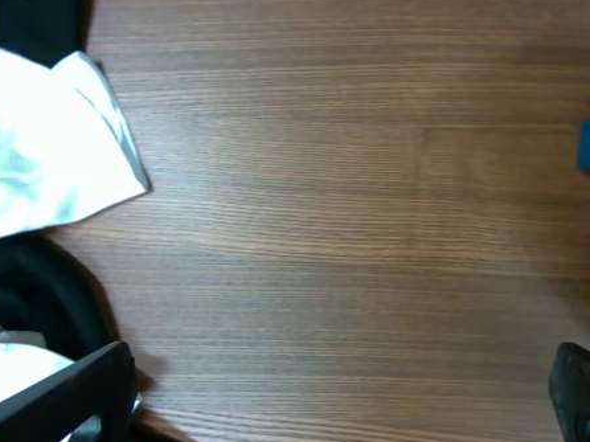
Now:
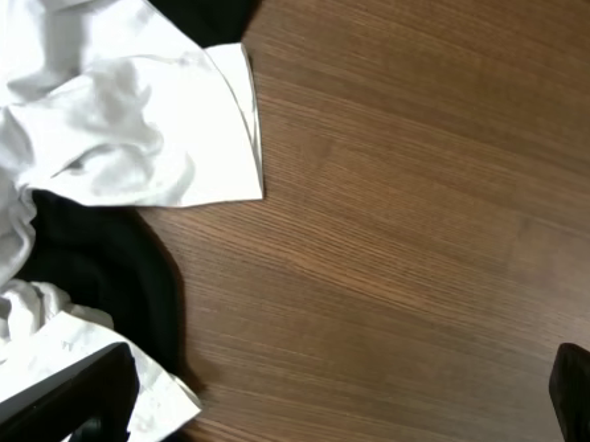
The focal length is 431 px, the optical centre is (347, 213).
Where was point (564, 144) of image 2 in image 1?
[446, 35]
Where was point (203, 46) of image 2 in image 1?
[50, 67]
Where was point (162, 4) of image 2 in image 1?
[0, 40]
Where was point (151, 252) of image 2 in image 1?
[61, 268]
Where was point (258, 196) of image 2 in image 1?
[142, 190]
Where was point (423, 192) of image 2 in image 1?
[304, 136]
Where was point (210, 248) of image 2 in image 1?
[118, 250]
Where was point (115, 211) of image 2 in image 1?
[16, 239]
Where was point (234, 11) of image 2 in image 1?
[66, 23]
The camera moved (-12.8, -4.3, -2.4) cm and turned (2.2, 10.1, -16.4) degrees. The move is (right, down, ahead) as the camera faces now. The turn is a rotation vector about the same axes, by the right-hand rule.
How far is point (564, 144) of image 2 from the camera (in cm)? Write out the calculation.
In image 1: (446, 35)
Lens distortion: small
Without the rotation = (446, 35) rotated by (-2.2, -10.1, 16.4) degrees = (410, 82)
Disparity in x = 410 - 564 = -154 px
Pixels from centre = 410 - 347 = 63 px
Depth = (focal length · move right - pixels from centre · move ahead) / disparity = (431 · (-12.8) - 63 · (-2.4)) / (-154) = (-5516.8 - (-151.2)) / (-154) = -5365.6 / (-154) = 34.8 cm
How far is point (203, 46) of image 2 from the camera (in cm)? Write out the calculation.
In image 1: (50, 67)
Lens distortion: small
Without the rotation = (50, 67) rotated by (-2.2, -10.1, 16.4) degrees = (-9, -33)
Disparity in x = -9 - 203 = -212 px
Pixels from centre = -9 - 347 = -356 px
Depth = (focal length · move right - pixels from centre · move ahead) / disparity = (431 · (-12.8) - (-356) · (-2.4)) / (-212) = (-5516.8 - 854.4) / (-212) = -6371.2 / (-212) = 30.1 cm
